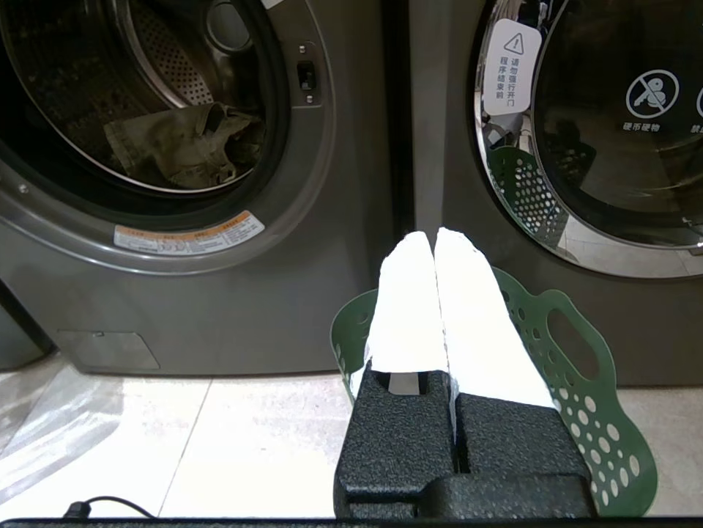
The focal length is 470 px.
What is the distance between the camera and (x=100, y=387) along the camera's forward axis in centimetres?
101.1

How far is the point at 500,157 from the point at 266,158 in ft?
1.074

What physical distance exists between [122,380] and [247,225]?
0.493 meters

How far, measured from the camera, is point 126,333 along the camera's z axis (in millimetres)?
913

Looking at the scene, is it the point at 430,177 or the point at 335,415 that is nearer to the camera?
the point at 430,177

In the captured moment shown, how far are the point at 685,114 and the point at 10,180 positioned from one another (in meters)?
0.925

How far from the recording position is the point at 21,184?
75.6 centimetres

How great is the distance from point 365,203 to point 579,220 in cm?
30.0

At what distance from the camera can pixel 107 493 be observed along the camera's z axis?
33.11 inches

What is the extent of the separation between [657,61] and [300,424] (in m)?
0.783

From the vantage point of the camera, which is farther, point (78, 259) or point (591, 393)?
point (78, 259)

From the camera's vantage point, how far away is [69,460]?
898mm

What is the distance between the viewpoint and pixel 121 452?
89.7 cm

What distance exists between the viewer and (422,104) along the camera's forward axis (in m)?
0.578

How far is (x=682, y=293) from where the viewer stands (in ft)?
2.245

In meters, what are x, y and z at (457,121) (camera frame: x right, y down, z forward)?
(0.130, -0.174, 0.571)

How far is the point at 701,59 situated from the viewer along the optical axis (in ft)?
1.562

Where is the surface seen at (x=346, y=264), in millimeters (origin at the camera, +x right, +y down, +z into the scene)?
(-6, 0, 772)

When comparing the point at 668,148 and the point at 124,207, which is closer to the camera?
the point at 668,148

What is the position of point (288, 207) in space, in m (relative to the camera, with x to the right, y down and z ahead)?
(-0.093, -0.086, 0.734)

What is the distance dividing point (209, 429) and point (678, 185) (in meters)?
0.865
